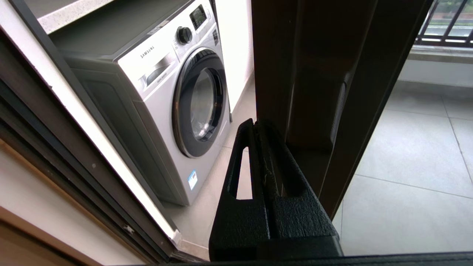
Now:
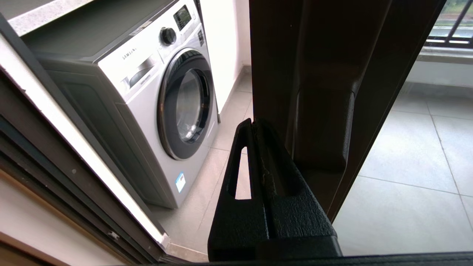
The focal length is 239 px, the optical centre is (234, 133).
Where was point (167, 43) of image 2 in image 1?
[184, 42]
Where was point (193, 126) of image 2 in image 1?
[206, 124]
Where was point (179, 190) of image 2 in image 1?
[191, 187]
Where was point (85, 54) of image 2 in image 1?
[105, 52]
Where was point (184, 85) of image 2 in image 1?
[198, 84]
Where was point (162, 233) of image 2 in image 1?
[173, 230]
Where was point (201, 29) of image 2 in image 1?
[215, 28]
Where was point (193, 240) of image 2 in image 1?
[203, 237]
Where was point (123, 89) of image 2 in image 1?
[141, 87]
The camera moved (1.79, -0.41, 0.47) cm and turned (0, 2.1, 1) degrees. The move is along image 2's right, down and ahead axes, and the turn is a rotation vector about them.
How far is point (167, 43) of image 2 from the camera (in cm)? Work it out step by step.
Same point in image 1: (184, 42)
Lens distortion: small
Corrected for the turn = (184, 42) rotated by (0, -2.1, -1) degrees = (173, 42)
Parallax in x = 173 - 167 = 6 px, too small to triangulate
Depth ≈ 87.6 cm
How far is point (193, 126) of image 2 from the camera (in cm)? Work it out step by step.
Same point in image 1: (206, 124)
Lens distortion: small
Corrected for the turn = (206, 124) rotated by (0, -2.1, -1) degrees = (197, 125)
Parallax in x = 197 - 193 = 4 px, too small to triangulate
Depth ≈ 117.7 cm
